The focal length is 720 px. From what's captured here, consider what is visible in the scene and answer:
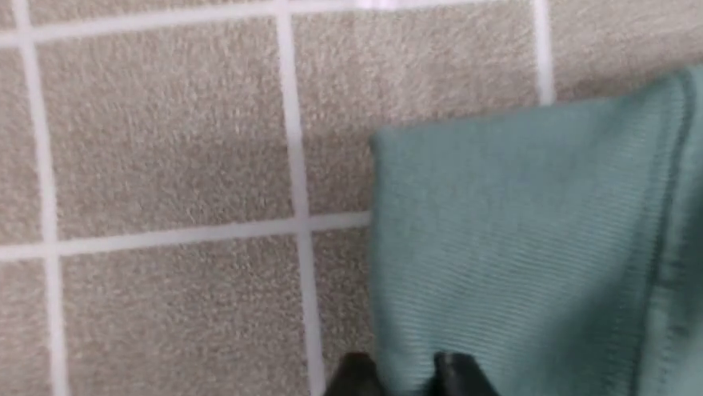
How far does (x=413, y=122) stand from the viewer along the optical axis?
135mm

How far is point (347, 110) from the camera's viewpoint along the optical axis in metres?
0.136

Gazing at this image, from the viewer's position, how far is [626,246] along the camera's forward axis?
0.128 meters

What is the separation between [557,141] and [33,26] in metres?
0.101

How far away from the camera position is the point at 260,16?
139 millimetres

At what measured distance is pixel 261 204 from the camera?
5.34 inches

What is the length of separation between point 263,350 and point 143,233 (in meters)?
0.031

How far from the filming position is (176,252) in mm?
136

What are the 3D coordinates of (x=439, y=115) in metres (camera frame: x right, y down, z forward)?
(0.017, -0.015, 0.136)

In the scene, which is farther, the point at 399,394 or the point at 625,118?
the point at 625,118

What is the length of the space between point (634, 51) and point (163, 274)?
0.318 feet

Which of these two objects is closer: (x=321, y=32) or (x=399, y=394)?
(x=399, y=394)

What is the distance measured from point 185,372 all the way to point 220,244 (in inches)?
0.95

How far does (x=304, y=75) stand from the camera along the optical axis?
138mm

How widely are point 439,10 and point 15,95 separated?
0.266 ft

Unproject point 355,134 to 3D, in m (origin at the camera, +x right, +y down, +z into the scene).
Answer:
(0.001, -0.012, 0.136)

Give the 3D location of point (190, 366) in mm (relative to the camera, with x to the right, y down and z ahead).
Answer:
(-29, 31, 133)

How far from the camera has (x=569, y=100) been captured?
0.442 feet

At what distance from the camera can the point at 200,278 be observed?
0.135 metres

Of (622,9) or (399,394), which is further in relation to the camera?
(622,9)
